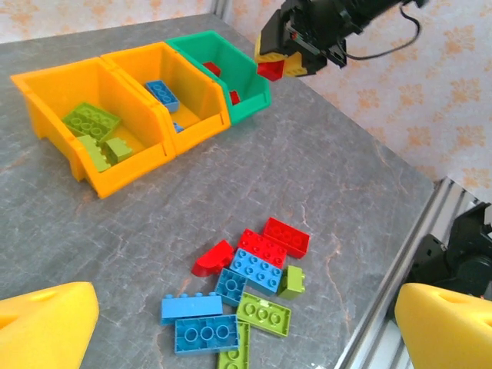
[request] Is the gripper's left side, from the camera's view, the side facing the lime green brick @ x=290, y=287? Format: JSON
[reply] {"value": "no"}
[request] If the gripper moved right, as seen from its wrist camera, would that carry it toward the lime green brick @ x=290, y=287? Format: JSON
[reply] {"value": "yes"}
